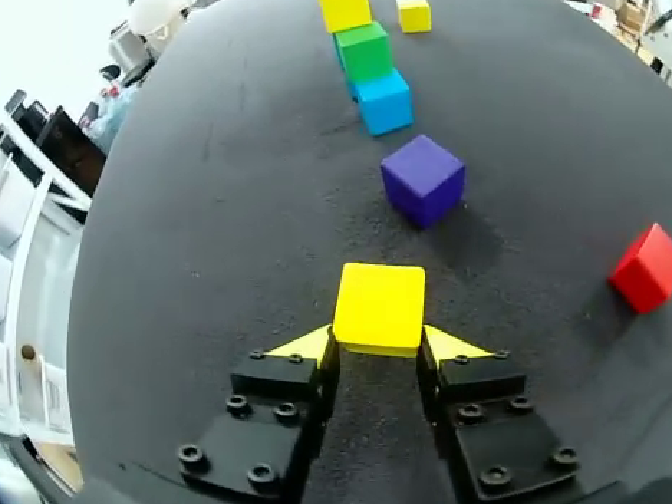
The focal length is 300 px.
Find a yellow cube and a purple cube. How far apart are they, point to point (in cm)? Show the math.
Yellow cube: pixel (381, 297), depth ≈ 10.5 cm
Purple cube: pixel (422, 175), depth ≈ 14.2 cm
Offset across the image ≈ 5.2 cm
Depth offset = 14.2 − 10.5 = 3.7 cm
Total distance = √(offset across the image² + depth offset²) = √(5.2² + 3.7²) = 6.4 cm
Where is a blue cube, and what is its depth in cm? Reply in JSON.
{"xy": [384, 96], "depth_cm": 17.6}
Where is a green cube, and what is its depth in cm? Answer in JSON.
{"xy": [365, 46], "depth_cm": 16.4}
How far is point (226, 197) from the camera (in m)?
0.192
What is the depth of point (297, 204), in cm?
18.0
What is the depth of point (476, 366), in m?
0.074
